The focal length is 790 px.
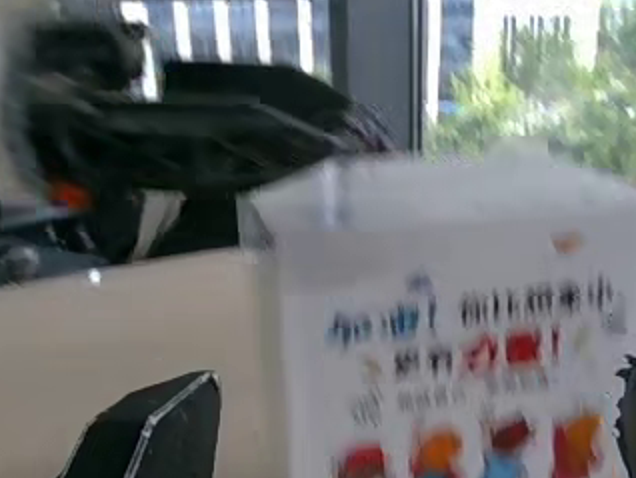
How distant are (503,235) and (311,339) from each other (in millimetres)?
86

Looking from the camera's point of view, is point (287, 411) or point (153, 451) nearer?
point (153, 451)

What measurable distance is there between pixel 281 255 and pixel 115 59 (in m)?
0.09

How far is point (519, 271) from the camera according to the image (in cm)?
31.9

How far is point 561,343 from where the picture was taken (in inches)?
13.22

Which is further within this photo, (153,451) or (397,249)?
(397,249)

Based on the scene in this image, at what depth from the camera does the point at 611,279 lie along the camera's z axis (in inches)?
12.96

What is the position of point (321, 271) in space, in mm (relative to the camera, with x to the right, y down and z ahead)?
(1, 13, 298)

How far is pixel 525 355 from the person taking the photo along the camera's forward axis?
334mm

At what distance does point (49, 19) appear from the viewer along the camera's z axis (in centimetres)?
29.7

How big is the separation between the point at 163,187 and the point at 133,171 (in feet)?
0.04

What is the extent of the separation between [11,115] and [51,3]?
4.6cm

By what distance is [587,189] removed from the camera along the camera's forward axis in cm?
34.4

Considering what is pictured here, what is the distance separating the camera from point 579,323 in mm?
334

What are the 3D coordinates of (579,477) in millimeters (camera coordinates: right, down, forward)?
(126, 114, 365)

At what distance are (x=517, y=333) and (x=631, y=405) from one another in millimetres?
235

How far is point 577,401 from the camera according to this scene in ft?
1.14

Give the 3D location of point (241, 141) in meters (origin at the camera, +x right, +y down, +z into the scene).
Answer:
(-0.027, -0.034, 0.287)

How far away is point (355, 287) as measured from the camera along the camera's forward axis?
0.30m

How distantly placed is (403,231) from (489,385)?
0.09 meters
